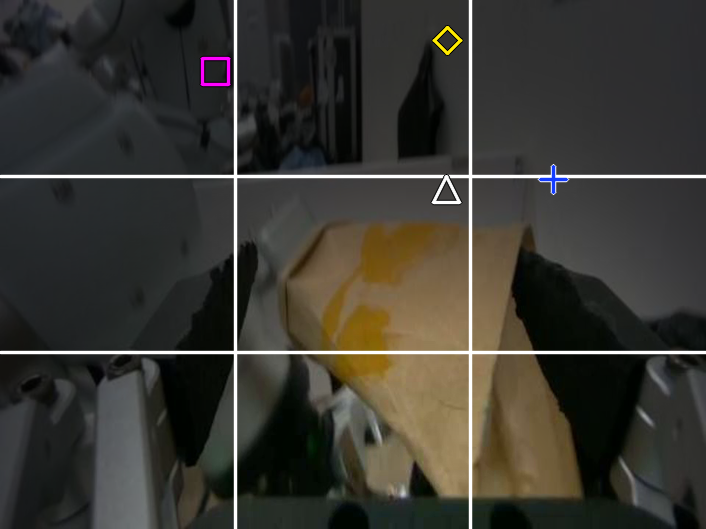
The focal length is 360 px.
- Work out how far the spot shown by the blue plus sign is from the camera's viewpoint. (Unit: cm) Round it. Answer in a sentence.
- Along the camera's viewing axis, the spot shown by the blue plus sign is 79cm out.
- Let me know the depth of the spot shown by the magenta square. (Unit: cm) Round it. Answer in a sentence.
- The camera sees the spot shown by the magenta square at a depth of 113cm.
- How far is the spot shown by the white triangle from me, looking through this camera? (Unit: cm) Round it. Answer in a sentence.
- The spot shown by the white triangle sits 80cm from the camera.
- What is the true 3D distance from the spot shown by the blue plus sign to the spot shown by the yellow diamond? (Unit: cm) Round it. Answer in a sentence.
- A string stretched from the spot shown by the blue plus sign to the spot shown by the yellow diamond would measure 54cm.
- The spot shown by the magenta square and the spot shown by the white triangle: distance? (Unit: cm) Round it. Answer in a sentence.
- The vector from the spot shown by the magenta square to the spot shown by the white triangle has a length of 80cm.
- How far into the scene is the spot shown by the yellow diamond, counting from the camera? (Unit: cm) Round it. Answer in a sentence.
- The photo places the spot shown by the yellow diamond at a depth of 113cm.
